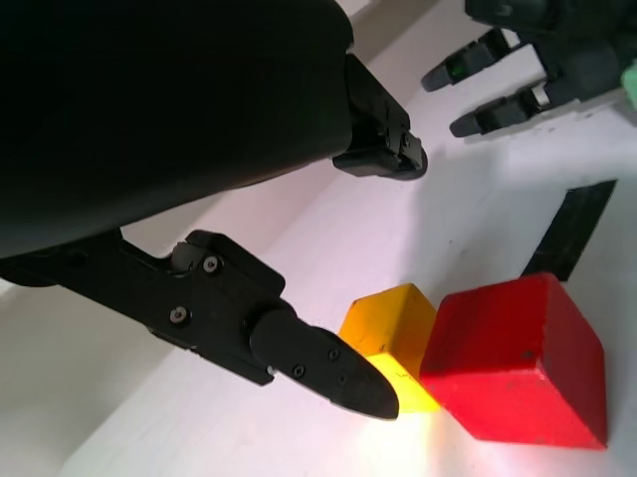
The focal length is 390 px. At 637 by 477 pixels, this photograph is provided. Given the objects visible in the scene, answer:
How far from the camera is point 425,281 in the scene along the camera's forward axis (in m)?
0.289

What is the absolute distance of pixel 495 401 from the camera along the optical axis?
0.147 m

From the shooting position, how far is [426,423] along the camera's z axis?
0.202 meters

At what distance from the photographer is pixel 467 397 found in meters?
0.153

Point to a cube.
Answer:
(390, 343)

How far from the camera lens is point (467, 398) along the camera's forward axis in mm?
153

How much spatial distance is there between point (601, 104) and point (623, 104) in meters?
0.019

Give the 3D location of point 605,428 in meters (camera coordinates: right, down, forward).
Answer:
(0.110, 0.074, 0.147)

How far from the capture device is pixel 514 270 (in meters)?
0.238

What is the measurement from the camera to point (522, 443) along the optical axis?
0.535 ft

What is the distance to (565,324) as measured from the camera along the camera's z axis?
5.81 inches

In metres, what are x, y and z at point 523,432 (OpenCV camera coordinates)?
(0.083, 0.080, 0.156)
